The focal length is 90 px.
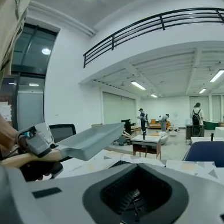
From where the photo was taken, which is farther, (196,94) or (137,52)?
(196,94)

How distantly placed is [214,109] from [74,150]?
7.294 meters

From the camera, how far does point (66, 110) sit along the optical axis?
3.092 meters

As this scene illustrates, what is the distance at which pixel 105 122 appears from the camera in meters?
4.495

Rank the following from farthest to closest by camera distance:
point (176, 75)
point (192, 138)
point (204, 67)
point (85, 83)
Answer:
1. point (85, 83)
2. point (176, 75)
3. point (204, 67)
4. point (192, 138)

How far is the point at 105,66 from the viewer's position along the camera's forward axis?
234.5 centimetres

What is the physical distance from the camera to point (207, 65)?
151.6cm

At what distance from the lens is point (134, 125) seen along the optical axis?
6143mm

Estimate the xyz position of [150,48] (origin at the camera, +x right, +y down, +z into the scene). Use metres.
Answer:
(0.688, -1.321, 1.470)

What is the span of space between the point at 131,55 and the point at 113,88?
3115 mm

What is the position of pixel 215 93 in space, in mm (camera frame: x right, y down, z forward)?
(6537, -1566, 3109)

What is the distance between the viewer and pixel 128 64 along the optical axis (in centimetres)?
236.3

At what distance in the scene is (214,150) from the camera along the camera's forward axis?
25.0 centimetres

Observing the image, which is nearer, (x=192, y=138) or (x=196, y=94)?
(x=192, y=138)

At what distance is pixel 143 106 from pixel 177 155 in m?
4.707

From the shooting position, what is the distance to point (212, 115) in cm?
326.0

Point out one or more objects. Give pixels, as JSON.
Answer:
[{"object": "pan", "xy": [89, 139]}]

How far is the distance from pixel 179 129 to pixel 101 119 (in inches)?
199.66
